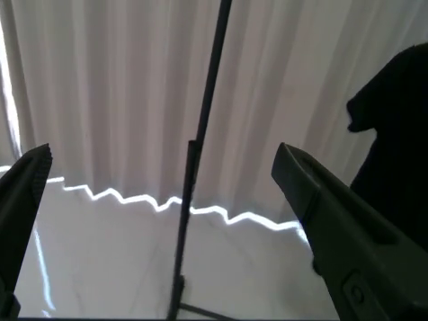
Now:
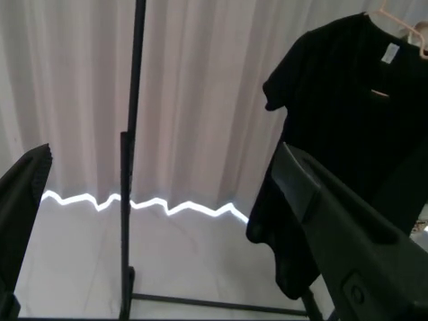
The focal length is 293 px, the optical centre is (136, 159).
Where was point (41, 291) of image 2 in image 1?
[95, 282]
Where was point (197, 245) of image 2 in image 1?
[253, 264]
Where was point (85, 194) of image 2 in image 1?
[145, 195]
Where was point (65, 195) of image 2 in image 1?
[126, 194]
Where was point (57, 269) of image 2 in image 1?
[111, 263]
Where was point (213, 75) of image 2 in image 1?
[291, 88]
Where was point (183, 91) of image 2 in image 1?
[256, 102]
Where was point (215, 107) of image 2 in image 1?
[289, 122]
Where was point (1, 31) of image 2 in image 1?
[85, 37]
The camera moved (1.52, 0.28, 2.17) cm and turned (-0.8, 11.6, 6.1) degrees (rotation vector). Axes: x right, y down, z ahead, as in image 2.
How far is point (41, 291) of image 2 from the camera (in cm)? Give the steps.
In image 1: (95, 282)
Lens distortion: small
Corrected for the turn = (95, 282) rotated by (0.8, -11.6, -6.1) degrees = (46, 290)
Shift in x = 46 - 41 = 5 px, too small to triangulate
Depth ≈ 113.4 cm
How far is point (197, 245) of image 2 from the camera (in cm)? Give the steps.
In image 1: (253, 264)
Lens distortion: small
Corrected for the turn = (253, 264) rotated by (0.8, -11.6, -6.1) degrees = (198, 244)
Shift in x = 198 - 197 = 1 px, too small to triangulate
Depth ≈ 136.9 cm
